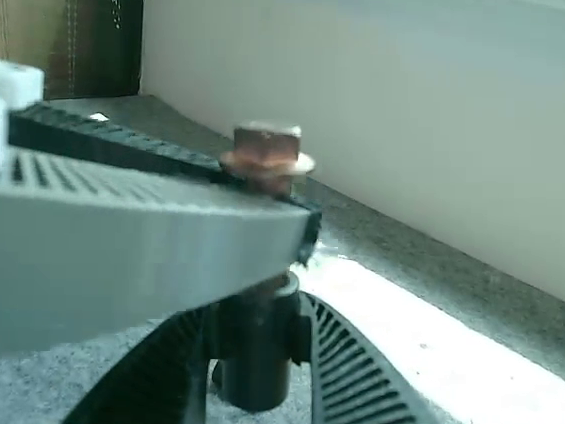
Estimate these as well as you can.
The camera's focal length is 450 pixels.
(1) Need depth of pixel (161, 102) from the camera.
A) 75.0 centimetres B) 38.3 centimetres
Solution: A
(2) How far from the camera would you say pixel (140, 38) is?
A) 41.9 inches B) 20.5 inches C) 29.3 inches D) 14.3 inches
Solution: C
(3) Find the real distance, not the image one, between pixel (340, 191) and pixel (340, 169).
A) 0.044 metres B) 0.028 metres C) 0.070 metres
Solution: B
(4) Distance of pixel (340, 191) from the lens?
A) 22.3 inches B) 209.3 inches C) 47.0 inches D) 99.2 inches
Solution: A
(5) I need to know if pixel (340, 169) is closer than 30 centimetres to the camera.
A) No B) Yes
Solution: A
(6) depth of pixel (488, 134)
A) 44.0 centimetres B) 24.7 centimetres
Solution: A
